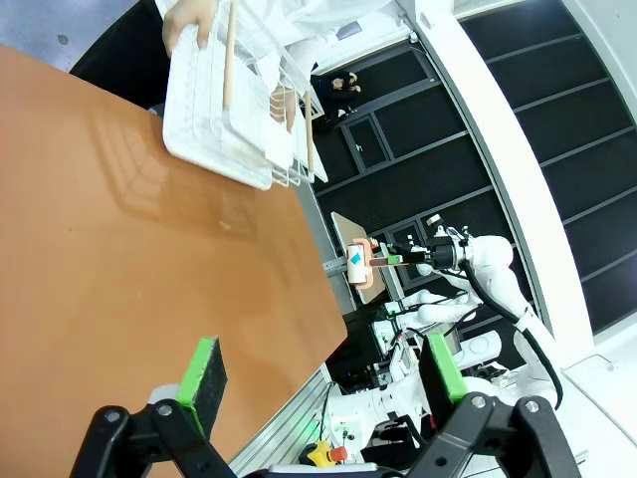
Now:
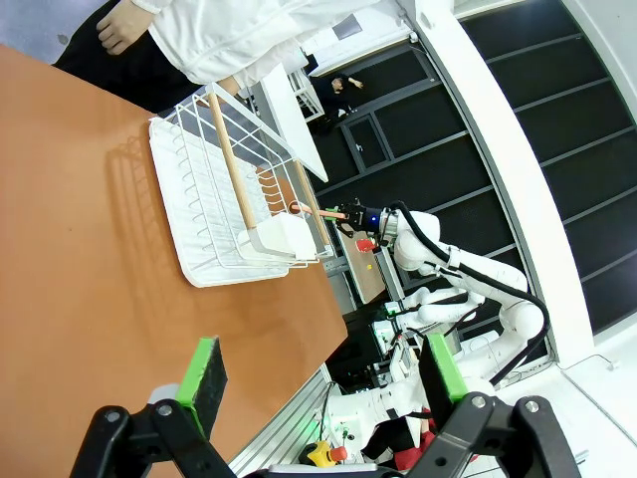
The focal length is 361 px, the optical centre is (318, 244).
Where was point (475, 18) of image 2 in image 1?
[475, 18]
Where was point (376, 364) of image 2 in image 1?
[376, 365]
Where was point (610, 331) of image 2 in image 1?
[610, 331]
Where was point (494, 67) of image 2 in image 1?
[493, 67]
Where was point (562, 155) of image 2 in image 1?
[562, 155]
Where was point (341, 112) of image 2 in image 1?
[341, 112]
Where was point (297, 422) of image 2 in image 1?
[297, 422]
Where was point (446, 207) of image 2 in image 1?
[446, 207]
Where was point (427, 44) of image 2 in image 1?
[427, 44]
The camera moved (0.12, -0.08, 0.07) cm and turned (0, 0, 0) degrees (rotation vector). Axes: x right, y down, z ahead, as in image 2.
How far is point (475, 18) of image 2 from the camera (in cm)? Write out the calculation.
In image 1: (475, 18)
Lens distortion: too large to triangulate
Estimated depth ≈ 315.2 cm
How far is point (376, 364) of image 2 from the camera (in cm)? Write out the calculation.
In image 1: (376, 365)
Lens distortion: small
Corrected for the turn = (376, 365) rotated by (0, 0, 0) degrees = (376, 365)
Parallax in y = 365 − 364 = 1 px, too small to triangulate
Estimated depth ≈ 213.3 cm
